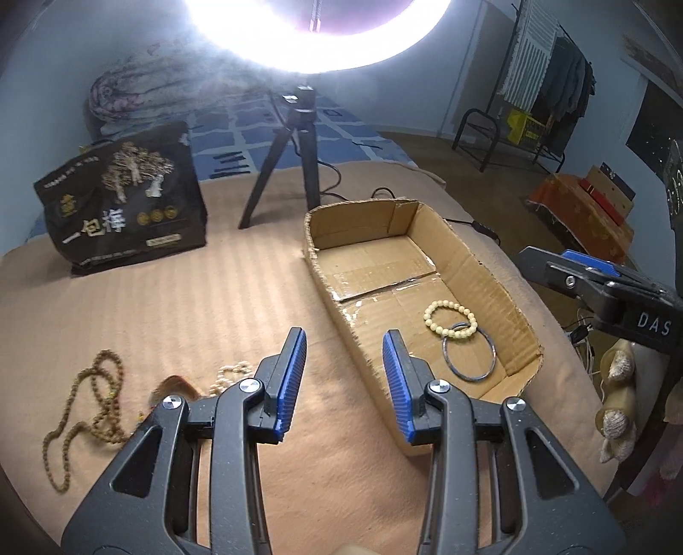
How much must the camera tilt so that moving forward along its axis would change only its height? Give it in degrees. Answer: around 41°
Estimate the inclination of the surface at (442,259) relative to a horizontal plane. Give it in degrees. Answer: around 81°
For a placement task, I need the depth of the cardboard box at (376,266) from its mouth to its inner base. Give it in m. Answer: around 0.059 m
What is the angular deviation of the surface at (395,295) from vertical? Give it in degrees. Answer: around 85°
